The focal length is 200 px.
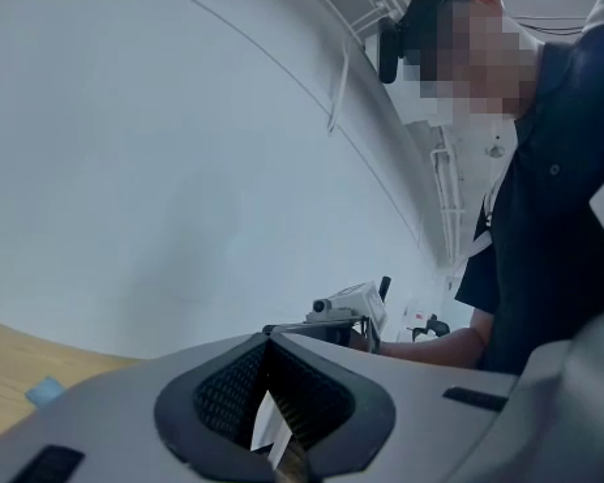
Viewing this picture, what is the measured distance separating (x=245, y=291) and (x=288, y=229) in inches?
13.31

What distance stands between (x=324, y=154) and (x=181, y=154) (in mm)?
769

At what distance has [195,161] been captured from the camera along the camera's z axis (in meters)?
0.566

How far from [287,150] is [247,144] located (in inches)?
8.60

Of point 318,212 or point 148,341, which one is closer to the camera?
point 148,341

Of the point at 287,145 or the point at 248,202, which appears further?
the point at 287,145

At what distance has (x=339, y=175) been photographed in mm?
1179

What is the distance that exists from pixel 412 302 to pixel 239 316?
2.931m

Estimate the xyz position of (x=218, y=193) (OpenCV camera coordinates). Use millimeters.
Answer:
(-291, -169, 639)

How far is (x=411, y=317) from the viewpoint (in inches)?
113.66

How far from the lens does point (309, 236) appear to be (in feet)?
3.285

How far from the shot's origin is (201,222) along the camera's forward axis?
1.974 ft

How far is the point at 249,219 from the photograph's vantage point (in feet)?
2.434

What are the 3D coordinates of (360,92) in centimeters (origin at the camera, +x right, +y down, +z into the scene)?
(54.8, -126.1, 144.4)

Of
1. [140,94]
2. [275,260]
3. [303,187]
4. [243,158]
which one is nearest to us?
[140,94]

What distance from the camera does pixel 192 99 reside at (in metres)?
0.528

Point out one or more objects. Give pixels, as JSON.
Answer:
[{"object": "umbrella", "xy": [47, 390]}]

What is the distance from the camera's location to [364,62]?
57.44 inches
